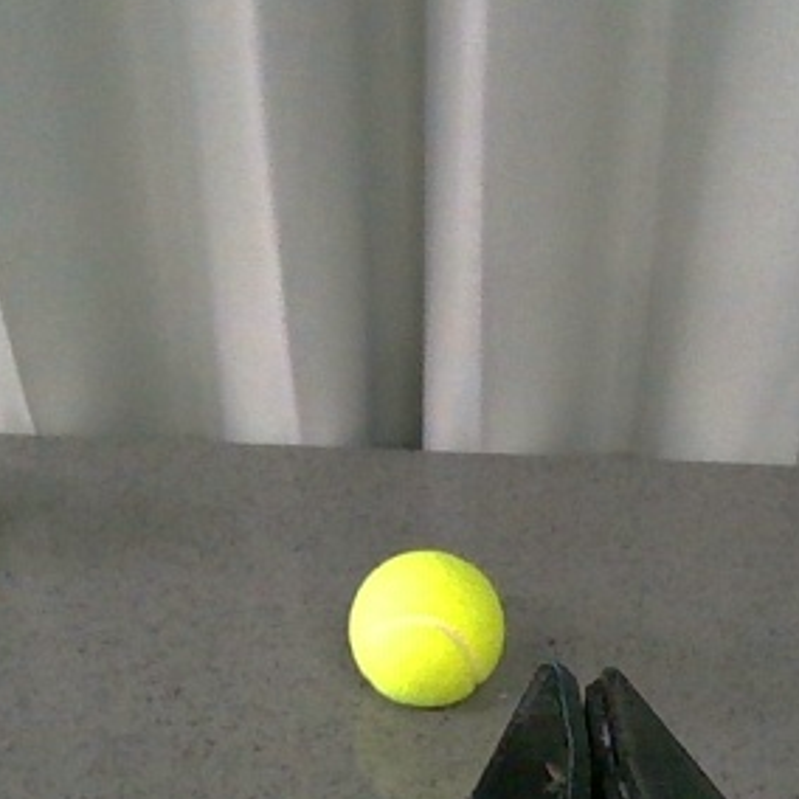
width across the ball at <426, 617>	6.6 centimeters
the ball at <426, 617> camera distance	47.6 centimeters
